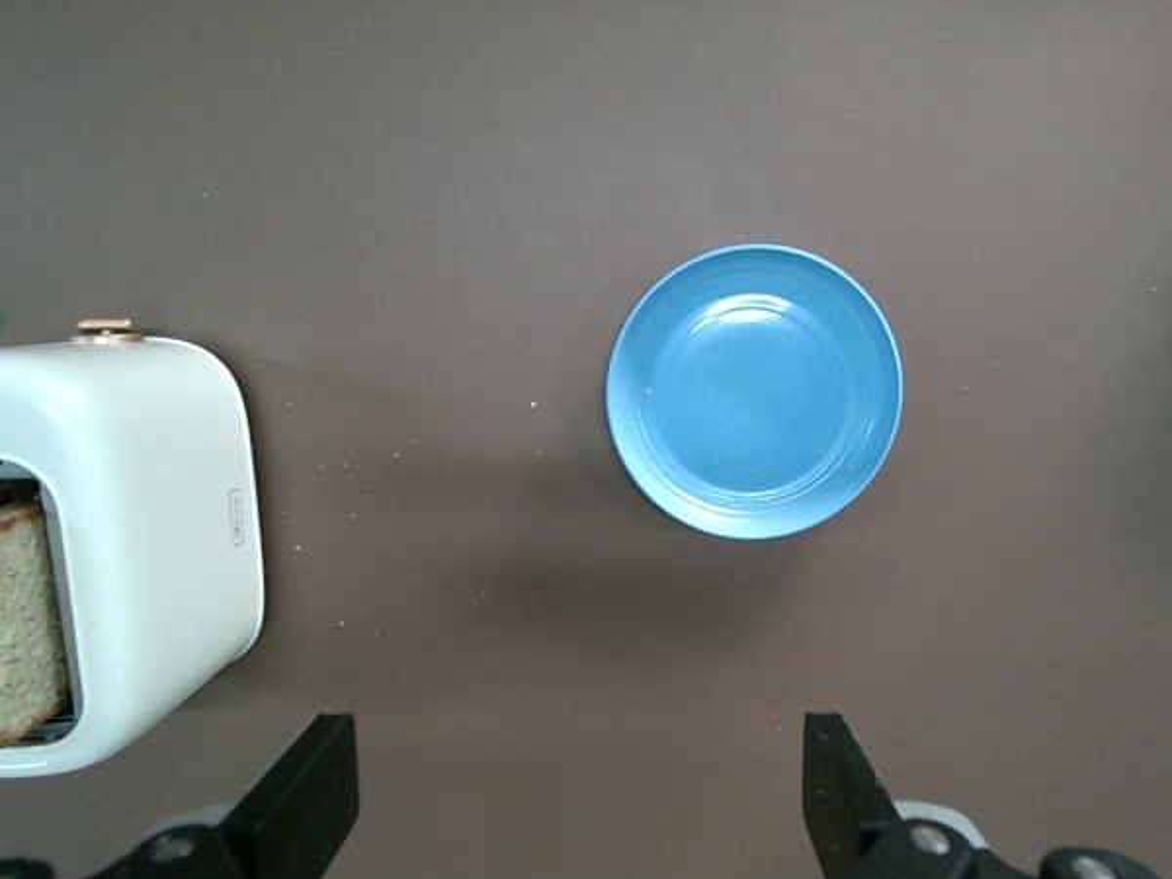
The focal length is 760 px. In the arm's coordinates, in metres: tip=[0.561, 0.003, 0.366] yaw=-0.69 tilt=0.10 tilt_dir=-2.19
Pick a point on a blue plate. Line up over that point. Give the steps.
Blue plate: pixel (754, 389)
Spot straight below the gripper: (612, 436)
Error right in the image ~ 0.099 m
Error up in the image ~ 0.027 m
Image right, in the arm's axes = (cos(yaw), sin(yaw)) = (cos(-0.69), sin(-0.69)) = (0.771, -0.637)
Image up, in the arm's axes = (-sin(yaw), cos(yaw)) = (0.637, 0.771)
Move = error right * image right + error up * image up = 0.099 * (0.771, -0.637) + 0.027 * (0.637, 0.771) = (0.094, -0.042) m
New position = tip + move = (0.561, 0.003) + (0.094, -0.042) = (0.655, -0.039) m
Length of the move = sqrt(0.094**2 + (-0.042)**2) = 0.103 m
Lined up to begin with (within 0.02 m)? 0.103 >= 0.02, so no
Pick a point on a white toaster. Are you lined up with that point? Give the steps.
White toaster: pixel (137, 532)
Spot straight below the gripper: (612, 436)
Error right in the image ~ -0.247 m
Error up in the image ~ -0.025 m
Image right, in the arm's axes = (cos(yaw), sin(yaw)) = (cos(-0.69), sin(-0.69)) = (0.771, -0.637)
Image up, in the arm's axes = (-sin(yaw), cos(yaw)) = (0.637, 0.771)
Move = error right * image right + error up * image up = -0.247 * (0.771, -0.637) + (-0.025) * (0.637, 0.771) = (-0.206, 0.138) m
New position = tip + move = (0.561, 0.003) + (-0.206, 0.138) = (0.355, 0.141) m
Length of the move = sqrt((-0.206)**2 + 0.138**2) = 0.248 m
Lined up (within 0.02 m)? 0.248 >= 0.02, so no
